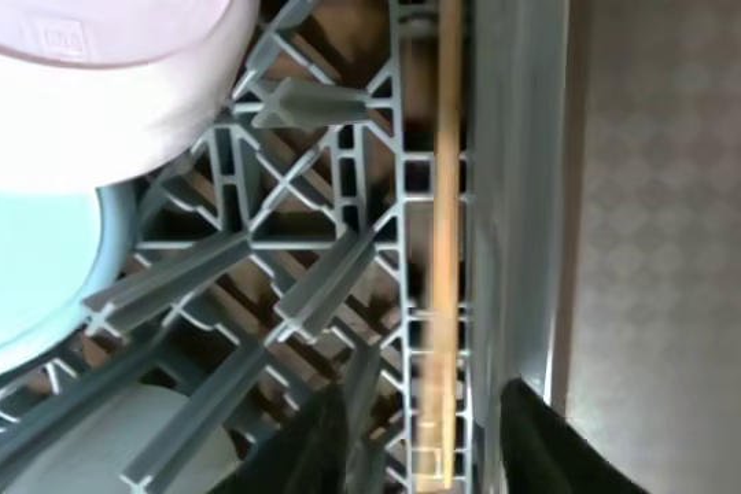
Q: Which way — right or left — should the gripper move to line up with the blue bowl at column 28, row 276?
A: Left
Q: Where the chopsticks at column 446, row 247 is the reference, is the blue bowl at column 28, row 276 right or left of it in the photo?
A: Left
